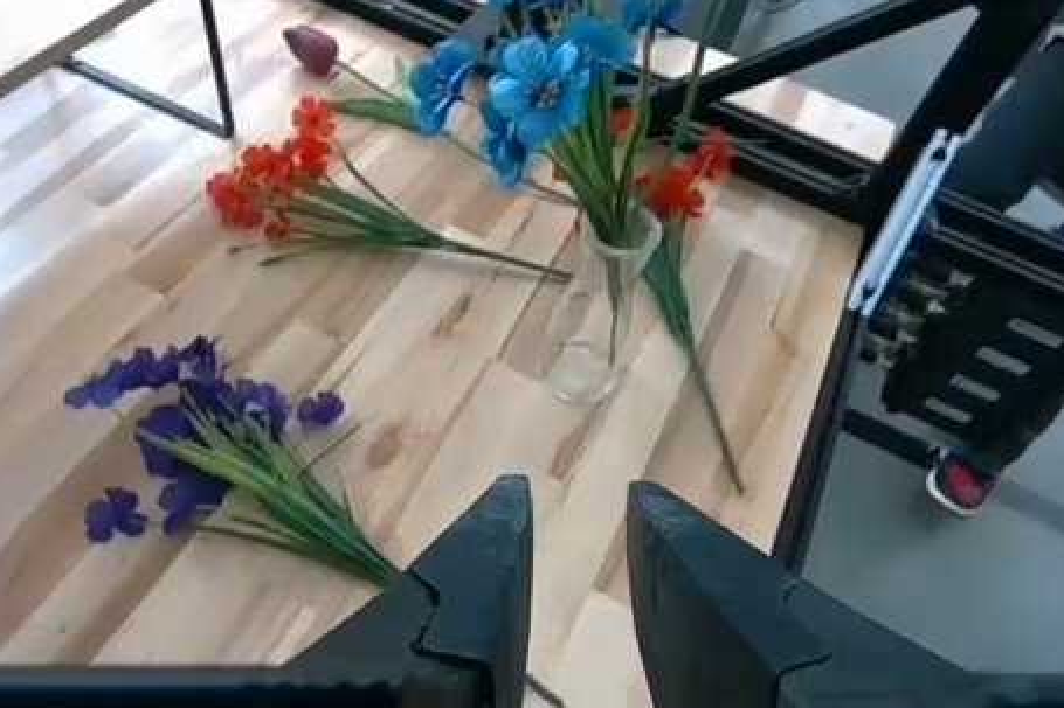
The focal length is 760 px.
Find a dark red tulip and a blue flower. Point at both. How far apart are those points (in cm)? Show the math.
Dark red tulip: at (314, 45), depth ≈ 67.6 cm
Blue flower: at (539, 87), depth ≈ 32.1 cm
Gap across the image ≈ 26.3 cm
Depth gap = 67.6 - 32.1 = 35.5 cm
Distance = √(gap across the image² + depth gap²) = √(26.3² + 35.5²) = 44.2 cm
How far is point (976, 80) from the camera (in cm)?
55.0
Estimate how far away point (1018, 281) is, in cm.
64.8
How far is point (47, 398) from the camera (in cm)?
47.5
